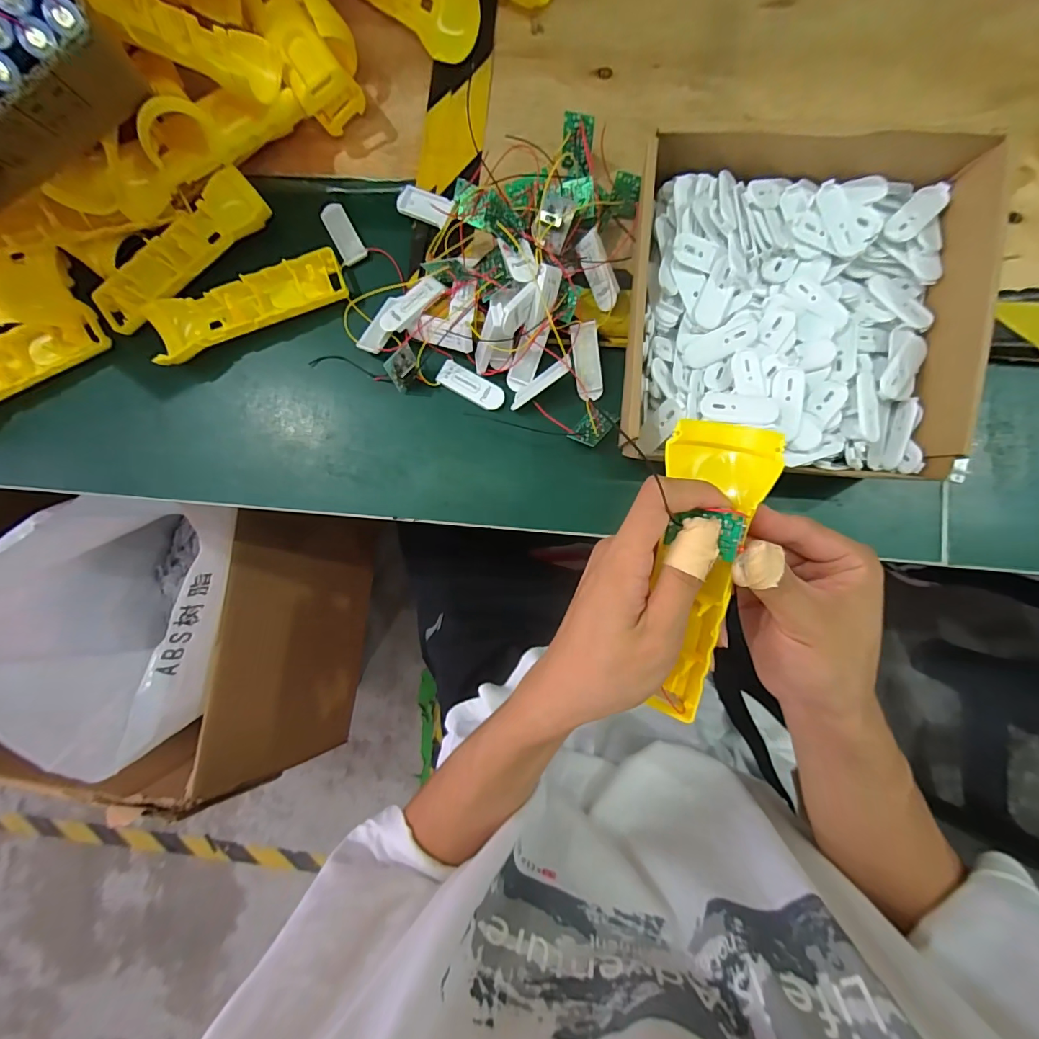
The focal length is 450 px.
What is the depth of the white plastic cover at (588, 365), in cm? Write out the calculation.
Edges: (581, 322), (590, 401)
Physical size ≈ 6.2 cm
Apparent size = sqrt((590 - 581)^2 + (401 - 322)^2) = 80 px
Distance = focal length * physical size / apparent size = 450 * 6.2 / 80 = 34.9 cm
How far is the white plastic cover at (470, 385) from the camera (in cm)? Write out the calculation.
Edges: (440, 369), (503, 404)
Physical size ≈ 5.9 cm
Apparent size = sqrt((503 - 440)^2 + (404 - 369)^2) = 72 px
Distance = focal length * physical size / apparent size = 450 * 5.9 / 72 = 36.9 cm
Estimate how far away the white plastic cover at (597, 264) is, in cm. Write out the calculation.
Edges: (584, 235), (613, 309)
Physical size ≈ 5.9 cm
Apparent size = sqrt((613 - 584)^2 + (309 - 235)^2) = 79 px
Distance = focal length * physical size / apparent size = 450 * 5.9 / 79 = 33.6 cm
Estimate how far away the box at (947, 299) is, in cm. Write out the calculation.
Edges: (631, 299), (996, 299)
Physical size ≈ 25.2 cm
Apparent size = 996 - 631 = 365 px
Distance = focal length * physical size / apparent size = 450 * 25.2 / 365 = 31.1 cm
